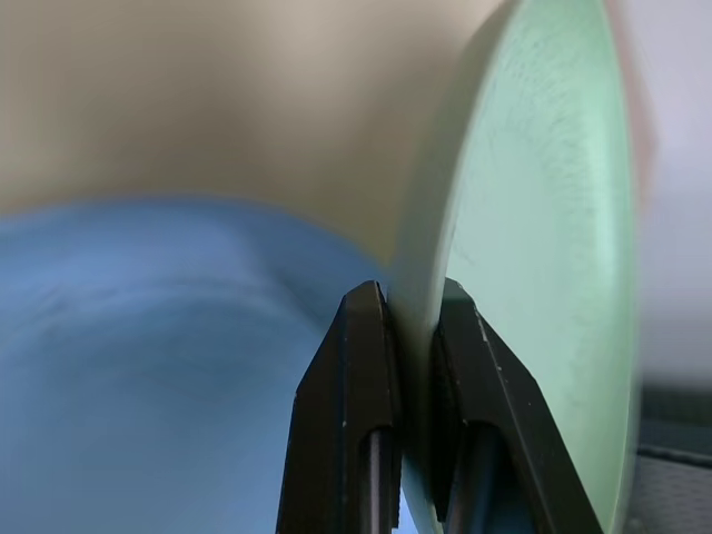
**Question:** Please tell me whether the spot at (238, 249) or the spot at (426, 418) is farther from the camera. Answer in a sentence.
**Answer:** I'd go with the spot at (238, 249).

**Question:** Please tell me whether the spot at (87, 188) or the spot at (208, 95) is farther from the camera. Answer in a sentence.
**Answer:** I'd go with the spot at (208, 95).

**Question:** How far does the camera sit from the spot at (220, 295)? Answer in a sentence.
**Answer:** I'd say 13.0 centimeters.

**Question:** Compute the depth of the spot at (204, 299) in camera coordinates. Tell me briefly.
**Answer:** About 12.7 centimeters.

